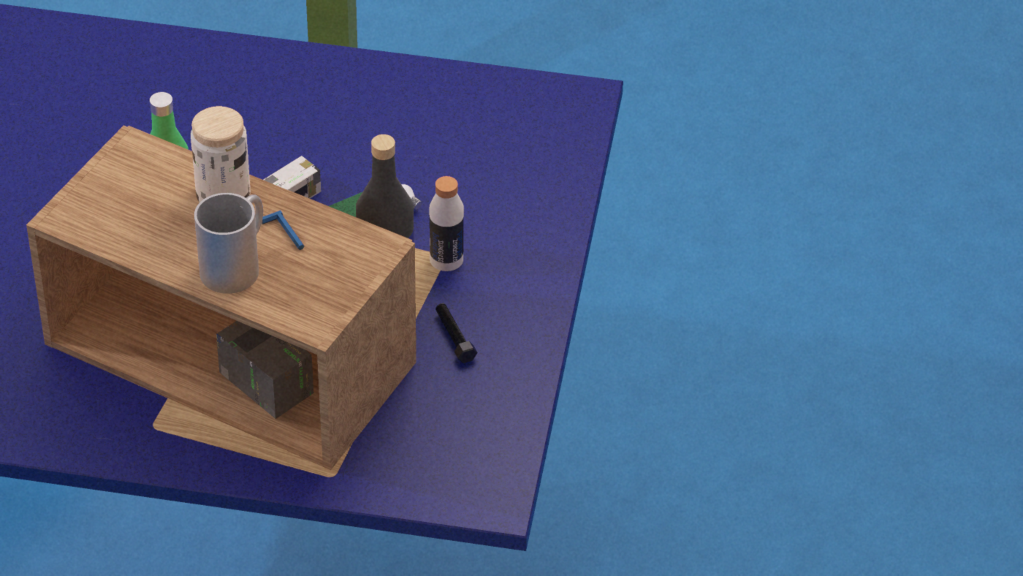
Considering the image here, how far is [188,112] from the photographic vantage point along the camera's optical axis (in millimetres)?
3962

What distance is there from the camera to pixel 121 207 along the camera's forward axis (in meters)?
3.499

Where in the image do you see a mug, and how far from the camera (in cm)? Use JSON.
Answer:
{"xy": [228, 241], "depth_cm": 333.0}

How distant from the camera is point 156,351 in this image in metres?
3.612

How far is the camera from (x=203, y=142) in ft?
11.198

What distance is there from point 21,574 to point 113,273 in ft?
3.270

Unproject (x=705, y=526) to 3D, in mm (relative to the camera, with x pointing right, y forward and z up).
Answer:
(331, 4626, -407)

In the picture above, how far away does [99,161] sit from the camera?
3.559 meters

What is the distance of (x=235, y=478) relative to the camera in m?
3.475

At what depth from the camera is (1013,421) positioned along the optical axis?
4.807 m

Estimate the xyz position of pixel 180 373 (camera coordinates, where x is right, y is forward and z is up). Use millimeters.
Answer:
(-438, 3585, -113)

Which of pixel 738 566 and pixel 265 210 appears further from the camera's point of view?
pixel 738 566

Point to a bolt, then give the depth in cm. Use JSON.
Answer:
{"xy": [462, 346], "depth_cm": 361.0}

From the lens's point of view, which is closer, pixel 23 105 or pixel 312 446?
pixel 312 446

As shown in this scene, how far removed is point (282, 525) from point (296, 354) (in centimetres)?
115.4

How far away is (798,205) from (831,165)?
136mm

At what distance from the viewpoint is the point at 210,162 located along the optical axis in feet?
11.254

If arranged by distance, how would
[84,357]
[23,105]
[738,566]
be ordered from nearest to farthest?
[84,357], [23,105], [738,566]

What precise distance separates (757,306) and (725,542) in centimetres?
56.4
